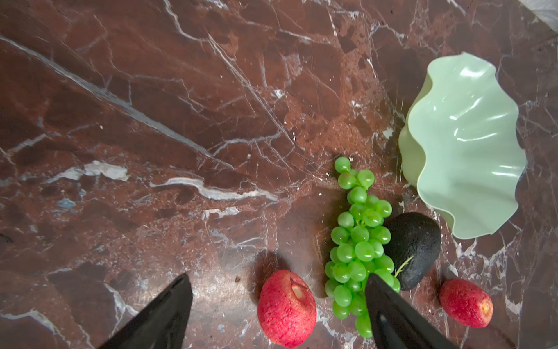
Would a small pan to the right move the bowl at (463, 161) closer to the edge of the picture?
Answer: No.
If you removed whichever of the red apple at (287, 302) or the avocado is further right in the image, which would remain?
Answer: The red apple.
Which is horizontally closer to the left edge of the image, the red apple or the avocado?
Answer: The red apple.
